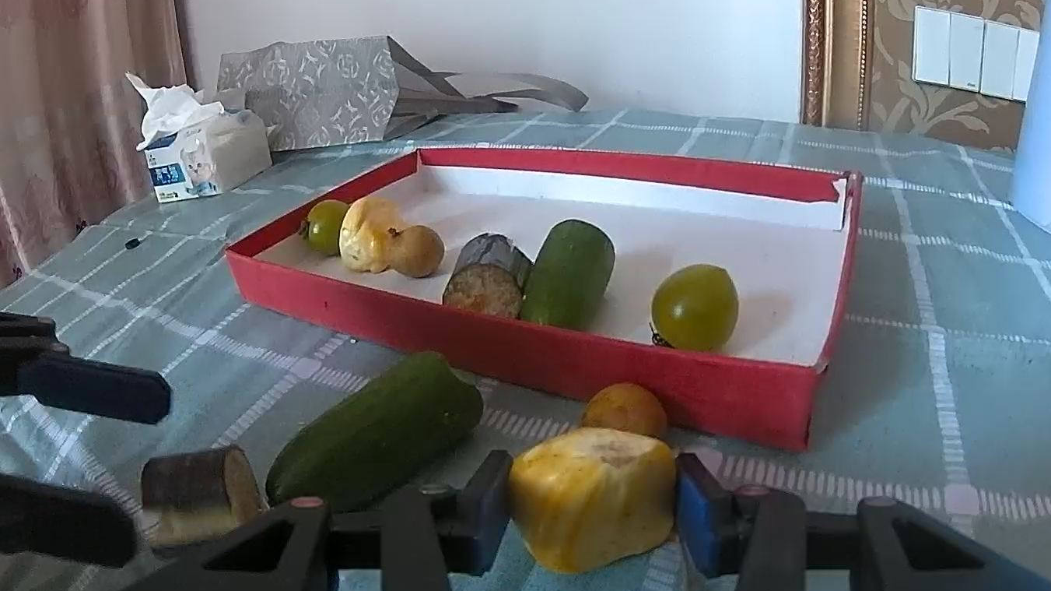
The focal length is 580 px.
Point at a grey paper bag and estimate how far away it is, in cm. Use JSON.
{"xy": [314, 89], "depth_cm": 57.1}
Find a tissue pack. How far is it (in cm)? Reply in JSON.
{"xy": [197, 157], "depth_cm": 49.3}
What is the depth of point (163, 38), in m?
0.914
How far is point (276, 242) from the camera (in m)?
0.322
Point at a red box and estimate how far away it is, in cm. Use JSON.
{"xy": [531, 360], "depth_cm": 20.7}
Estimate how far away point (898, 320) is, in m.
0.248
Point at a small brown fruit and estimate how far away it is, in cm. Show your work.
Location: (624, 410)
Opposite edges: (588, 402), (667, 415)
Size in the image = sqrt((667 - 588)^2 + (415 - 402)^2) = 80 px
Physical size: about 2.5 cm
Distance from the camera = focal length * physical size / size in the image = 580 * 2.5 / 80 = 18.1 cm
